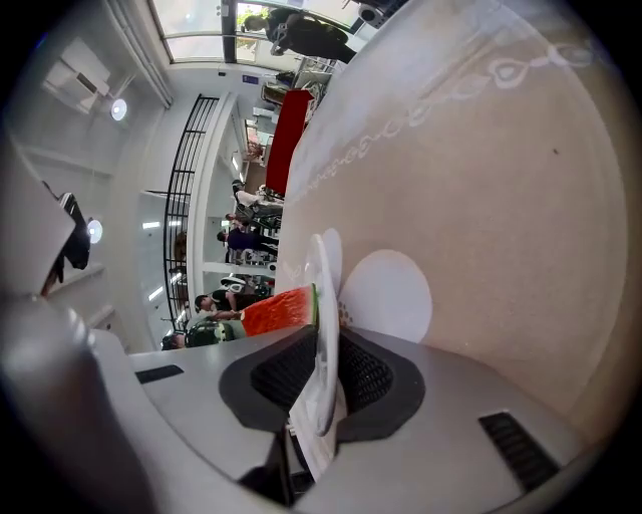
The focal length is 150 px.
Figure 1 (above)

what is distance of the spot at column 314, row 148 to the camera 8.8 inches
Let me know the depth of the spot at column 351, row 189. 4.7 inches
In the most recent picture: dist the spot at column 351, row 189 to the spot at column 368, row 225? 1.6 inches
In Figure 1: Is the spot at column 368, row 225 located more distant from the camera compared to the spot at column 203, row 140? No
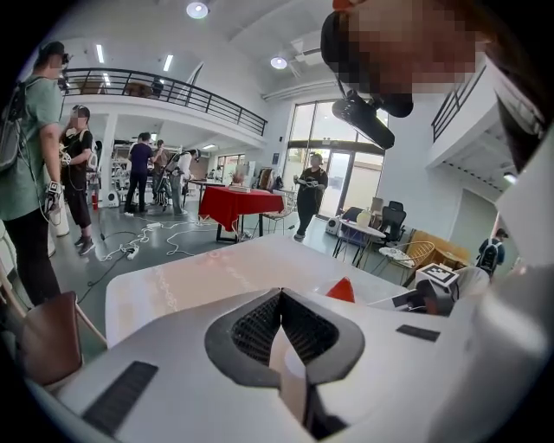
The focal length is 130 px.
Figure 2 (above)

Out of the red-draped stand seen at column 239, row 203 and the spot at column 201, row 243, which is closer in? The red-draped stand seen at column 239, row 203
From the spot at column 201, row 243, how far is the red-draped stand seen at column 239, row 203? 34.2 inches
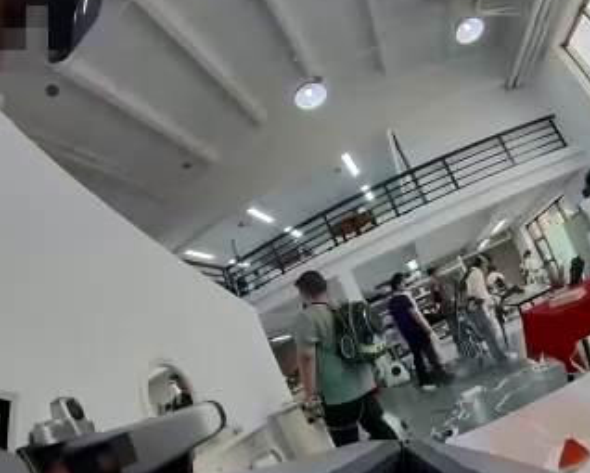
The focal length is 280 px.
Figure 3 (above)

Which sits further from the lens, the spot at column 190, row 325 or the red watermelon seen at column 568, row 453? The spot at column 190, row 325
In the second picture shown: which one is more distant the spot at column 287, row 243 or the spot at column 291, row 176 The spot at column 291, row 176
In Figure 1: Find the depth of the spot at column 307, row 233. 8.6 inches
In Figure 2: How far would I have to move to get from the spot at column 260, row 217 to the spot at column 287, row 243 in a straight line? 46.8 inches
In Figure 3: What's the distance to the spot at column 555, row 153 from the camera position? 147.2 inches
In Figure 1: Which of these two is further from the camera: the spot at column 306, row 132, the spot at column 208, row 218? The spot at column 208, row 218
